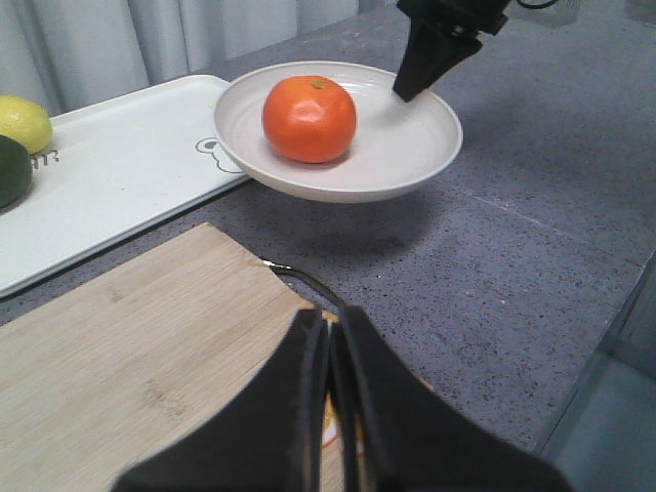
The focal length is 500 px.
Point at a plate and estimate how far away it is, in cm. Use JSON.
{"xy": [406, 140], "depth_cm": 42.6}
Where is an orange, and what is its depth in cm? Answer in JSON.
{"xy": [309, 113], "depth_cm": 35.7}
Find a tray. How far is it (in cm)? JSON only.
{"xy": [130, 159], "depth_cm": 54.1}
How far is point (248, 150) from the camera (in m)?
0.394
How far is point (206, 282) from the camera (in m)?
0.372
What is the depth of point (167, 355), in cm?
32.0
